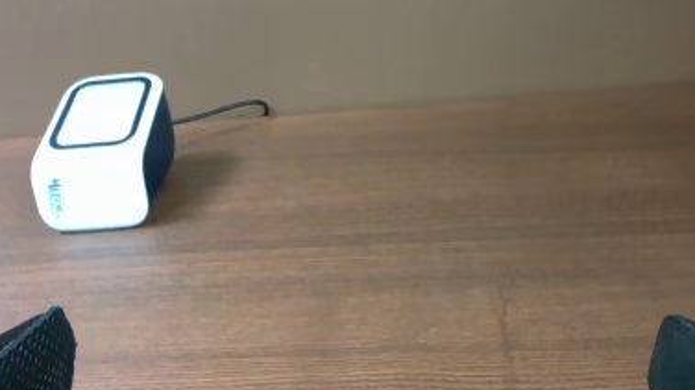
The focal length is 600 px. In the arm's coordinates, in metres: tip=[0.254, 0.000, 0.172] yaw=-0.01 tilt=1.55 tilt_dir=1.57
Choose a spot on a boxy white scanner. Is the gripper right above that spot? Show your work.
Boxy white scanner: at (102, 159)
Where the gripper would land: below the picture
Offset right in the picture ≈ -0.213 m
Offset up in the picture ≈ 0.327 m
Picture right, in the arm's axes = (cos(yaw), sin(yaw)) = (cos(-0.01), sin(-0.01)) = (1.000, -0.010)
Picture up, in the arm's axes = (-sin(yaw), cos(yaw)) = (0.010, 1.000)
Move = offset right * picture right + offset up * picture up = -0.213 * (1.000, -0.010) + 0.327 * (0.010, 1.000) = (-0.210, 0.329) m
Goal = tip + move = (0.254, 0.000) + (-0.210, 0.329) = (0.044, 0.329) m
Length of the move = sqrt((-0.210)^2 + 0.329^2) = 0.390 m
Lined up (within 0.02 m)? 0.390 >= 0.02, so no
